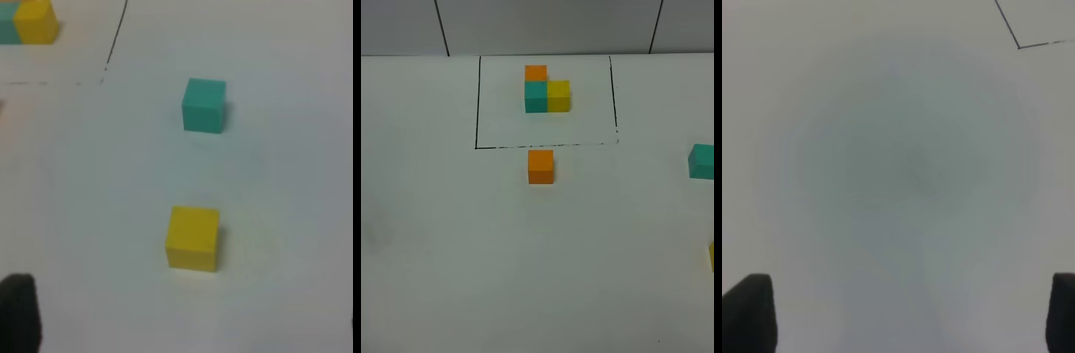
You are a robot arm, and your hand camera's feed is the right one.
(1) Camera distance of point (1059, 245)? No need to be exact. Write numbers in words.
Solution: thirty-seven centimetres
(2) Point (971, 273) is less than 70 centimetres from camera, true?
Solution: yes
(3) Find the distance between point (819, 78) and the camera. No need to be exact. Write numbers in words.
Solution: fifty centimetres
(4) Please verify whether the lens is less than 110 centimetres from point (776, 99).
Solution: yes
